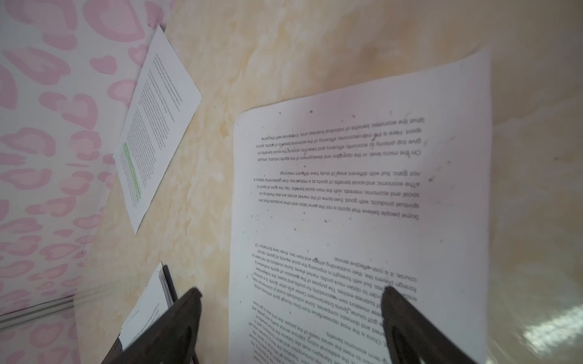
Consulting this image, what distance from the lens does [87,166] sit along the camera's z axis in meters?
0.456

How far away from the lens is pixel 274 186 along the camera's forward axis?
19.7 cm

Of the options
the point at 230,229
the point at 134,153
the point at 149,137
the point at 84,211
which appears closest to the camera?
the point at 230,229

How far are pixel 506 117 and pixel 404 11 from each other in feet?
0.291

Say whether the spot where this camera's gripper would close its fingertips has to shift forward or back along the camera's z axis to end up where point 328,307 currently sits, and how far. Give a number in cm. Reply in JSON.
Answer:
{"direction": "forward", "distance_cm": 6.8}

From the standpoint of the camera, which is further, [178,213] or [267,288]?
[178,213]

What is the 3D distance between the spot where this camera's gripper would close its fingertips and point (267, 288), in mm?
115

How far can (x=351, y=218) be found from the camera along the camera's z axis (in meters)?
0.153

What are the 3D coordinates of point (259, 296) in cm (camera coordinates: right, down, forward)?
(-3.1, 10.7, 20.4)

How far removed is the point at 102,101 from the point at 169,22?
0.657 feet

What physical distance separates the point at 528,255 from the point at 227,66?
11.40 inches

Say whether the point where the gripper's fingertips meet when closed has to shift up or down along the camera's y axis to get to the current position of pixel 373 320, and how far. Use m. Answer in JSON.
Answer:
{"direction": "down", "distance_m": 0.040}

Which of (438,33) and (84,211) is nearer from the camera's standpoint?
(438,33)

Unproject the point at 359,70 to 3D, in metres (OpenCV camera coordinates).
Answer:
(0.052, -0.078, 0.152)

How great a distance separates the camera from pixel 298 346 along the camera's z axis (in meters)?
0.176

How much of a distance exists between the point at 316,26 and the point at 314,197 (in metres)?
0.137

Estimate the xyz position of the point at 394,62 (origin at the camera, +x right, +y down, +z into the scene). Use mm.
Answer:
(71, -76, 139)

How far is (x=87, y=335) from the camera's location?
1.865ft

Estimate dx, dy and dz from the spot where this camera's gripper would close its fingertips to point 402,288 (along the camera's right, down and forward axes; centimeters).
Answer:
(7.4, 1.4, 3.8)

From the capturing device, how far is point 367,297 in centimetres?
14.5

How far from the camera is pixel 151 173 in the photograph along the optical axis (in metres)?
0.357

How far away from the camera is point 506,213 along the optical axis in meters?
0.106

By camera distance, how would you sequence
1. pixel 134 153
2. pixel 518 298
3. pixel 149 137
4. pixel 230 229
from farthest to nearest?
pixel 134 153 → pixel 149 137 → pixel 230 229 → pixel 518 298

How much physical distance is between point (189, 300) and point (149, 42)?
18.00 inches

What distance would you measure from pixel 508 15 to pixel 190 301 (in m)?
0.204

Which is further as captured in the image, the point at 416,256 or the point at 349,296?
the point at 349,296

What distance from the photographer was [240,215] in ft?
0.734
